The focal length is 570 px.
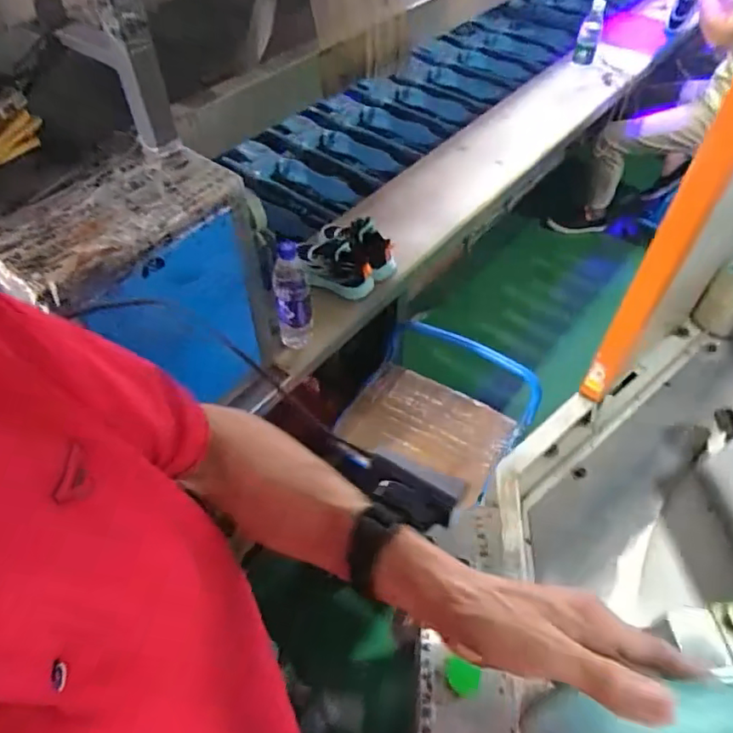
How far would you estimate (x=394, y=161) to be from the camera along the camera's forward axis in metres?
1.67

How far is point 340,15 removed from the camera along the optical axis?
42.61 inches

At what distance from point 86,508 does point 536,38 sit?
2.48 metres

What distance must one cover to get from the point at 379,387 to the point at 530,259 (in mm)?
1207

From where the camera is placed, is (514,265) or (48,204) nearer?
(48,204)

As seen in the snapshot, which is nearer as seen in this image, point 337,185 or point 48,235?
point 48,235

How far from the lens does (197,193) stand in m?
0.75

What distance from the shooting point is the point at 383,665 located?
1.43 meters

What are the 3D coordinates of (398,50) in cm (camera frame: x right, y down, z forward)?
(6.9, -68.7, 123.9)

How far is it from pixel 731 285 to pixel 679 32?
1.48 metres

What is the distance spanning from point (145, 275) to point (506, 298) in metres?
1.67

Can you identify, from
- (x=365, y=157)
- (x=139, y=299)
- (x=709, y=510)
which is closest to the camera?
(x=139, y=299)

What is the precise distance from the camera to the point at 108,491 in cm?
30.1

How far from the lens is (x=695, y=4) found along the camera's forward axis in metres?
1.93

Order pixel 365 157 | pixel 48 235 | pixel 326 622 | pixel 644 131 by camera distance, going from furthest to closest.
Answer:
1. pixel 644 131
2. pixel 365 157
3. pixel 326 622
4. pixel 48 235

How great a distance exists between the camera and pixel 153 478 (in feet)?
1.13

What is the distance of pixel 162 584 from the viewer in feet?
1.05

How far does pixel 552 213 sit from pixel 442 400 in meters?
1.51

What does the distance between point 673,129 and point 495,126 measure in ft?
2.87

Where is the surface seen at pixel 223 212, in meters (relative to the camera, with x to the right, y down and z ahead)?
(-0.197, -0.212, 0.782)

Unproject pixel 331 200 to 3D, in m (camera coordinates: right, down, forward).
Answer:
(-0.099, -0.467, 1.598)

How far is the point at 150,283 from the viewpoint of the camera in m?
0.76

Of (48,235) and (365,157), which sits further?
(365,157)
